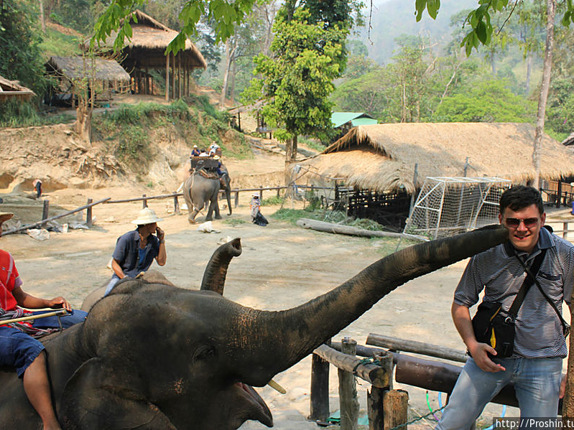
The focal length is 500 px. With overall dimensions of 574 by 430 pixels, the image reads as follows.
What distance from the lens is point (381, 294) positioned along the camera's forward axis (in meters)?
1.87

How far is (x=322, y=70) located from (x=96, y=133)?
12.1 metres

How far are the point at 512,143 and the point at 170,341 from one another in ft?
76.3

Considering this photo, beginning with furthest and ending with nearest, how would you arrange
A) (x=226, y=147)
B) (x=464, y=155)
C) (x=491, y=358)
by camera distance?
1. (x=226, y=147)
2. (x=464, y=155)
3. (x=491, y=358)

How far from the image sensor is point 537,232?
2.62m

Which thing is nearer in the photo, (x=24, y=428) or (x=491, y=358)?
(x=24, y=428)

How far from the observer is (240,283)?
10.3m

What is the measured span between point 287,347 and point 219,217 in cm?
1553

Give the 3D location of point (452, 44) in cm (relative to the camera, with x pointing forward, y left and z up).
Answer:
(7812, -2600, 2690)

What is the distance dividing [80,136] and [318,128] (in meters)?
11.5

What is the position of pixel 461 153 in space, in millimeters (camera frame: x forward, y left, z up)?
(19509, -6862, 2428)

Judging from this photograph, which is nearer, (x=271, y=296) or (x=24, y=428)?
(x=24, y=428)

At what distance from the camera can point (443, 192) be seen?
46.3 ft

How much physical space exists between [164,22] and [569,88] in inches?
1427

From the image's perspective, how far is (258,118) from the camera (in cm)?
3557

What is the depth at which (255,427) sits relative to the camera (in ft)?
15.1

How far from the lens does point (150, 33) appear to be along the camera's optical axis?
31.9m

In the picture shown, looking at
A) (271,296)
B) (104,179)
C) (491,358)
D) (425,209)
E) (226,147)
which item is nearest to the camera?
(491,358)

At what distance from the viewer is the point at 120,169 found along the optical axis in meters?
24.9

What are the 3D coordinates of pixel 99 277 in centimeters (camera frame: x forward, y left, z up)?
(1015, 378, -126)

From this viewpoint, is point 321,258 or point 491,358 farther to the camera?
point 321,258

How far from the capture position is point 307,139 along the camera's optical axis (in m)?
42.4

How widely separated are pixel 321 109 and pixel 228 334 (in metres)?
20.9
